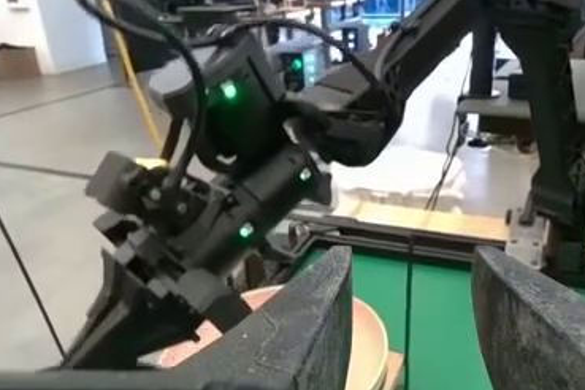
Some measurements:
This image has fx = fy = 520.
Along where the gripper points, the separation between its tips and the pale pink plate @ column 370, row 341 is 10.5 in.
